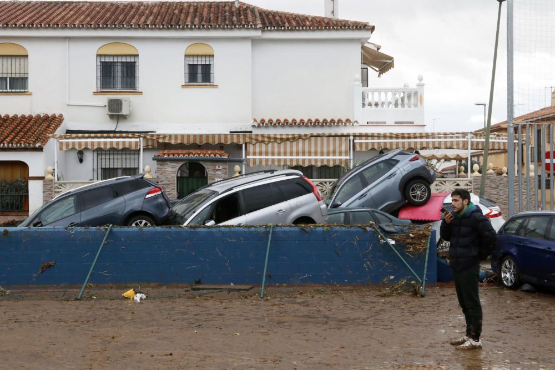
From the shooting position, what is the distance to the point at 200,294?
39.1ft

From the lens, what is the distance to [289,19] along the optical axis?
92.5 feet

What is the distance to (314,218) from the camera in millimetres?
13930

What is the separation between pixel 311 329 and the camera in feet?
30.7

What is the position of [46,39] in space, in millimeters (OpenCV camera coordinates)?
(-9053, -5730, 26531)

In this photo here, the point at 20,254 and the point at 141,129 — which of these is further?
the point at 141,129

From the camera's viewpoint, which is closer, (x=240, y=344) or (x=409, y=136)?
(x=240, y=344)

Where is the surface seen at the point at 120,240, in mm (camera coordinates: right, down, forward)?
(-2885, 1021, 12438)

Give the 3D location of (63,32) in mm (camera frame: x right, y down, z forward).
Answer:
(-8310, -5928, 26250)

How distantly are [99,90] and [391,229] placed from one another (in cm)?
1745

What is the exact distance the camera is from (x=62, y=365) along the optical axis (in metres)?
7.60

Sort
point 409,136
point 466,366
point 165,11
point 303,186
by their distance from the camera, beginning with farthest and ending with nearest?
1. point 165,11
2. point 409,136
3. point 303,186
4. point 466,366

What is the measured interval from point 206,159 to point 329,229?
37.4 ft

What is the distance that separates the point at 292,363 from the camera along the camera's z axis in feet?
25.1

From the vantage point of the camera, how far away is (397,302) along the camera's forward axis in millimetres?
11328

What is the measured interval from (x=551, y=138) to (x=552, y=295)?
5.05 meters

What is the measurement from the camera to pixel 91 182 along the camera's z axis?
75.2ft

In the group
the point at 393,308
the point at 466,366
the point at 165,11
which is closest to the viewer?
the point at 466,366

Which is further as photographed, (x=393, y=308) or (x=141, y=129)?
(x=141, y=129)

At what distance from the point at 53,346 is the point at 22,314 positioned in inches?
92.5

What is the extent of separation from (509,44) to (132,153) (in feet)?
49.7

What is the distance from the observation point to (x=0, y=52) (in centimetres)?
2659

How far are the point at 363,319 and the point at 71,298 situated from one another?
5.21 meters
